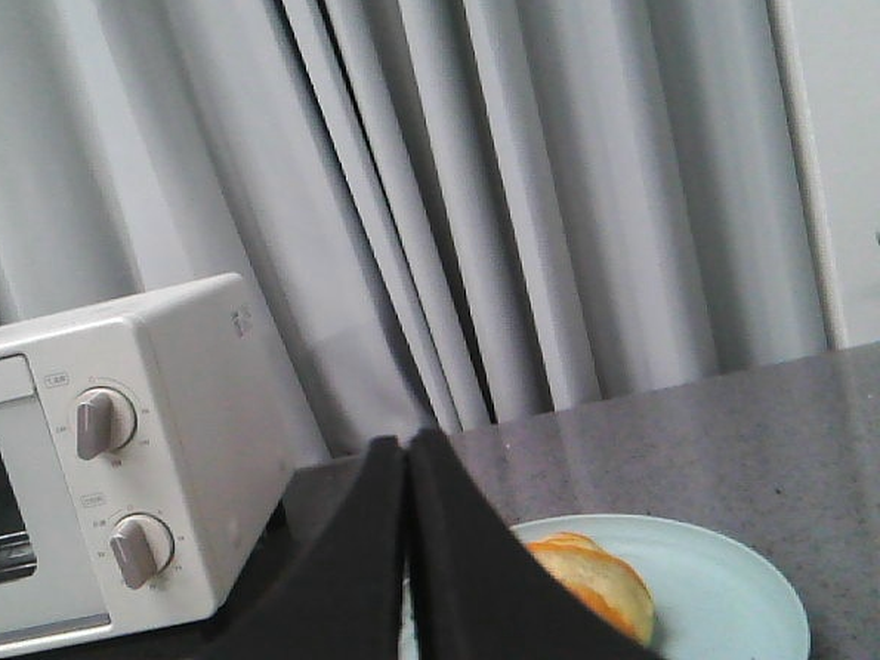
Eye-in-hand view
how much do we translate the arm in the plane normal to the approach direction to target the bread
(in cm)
right by 8.9 cm and down by 17.0 cm
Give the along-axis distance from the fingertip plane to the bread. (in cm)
16.5 cm
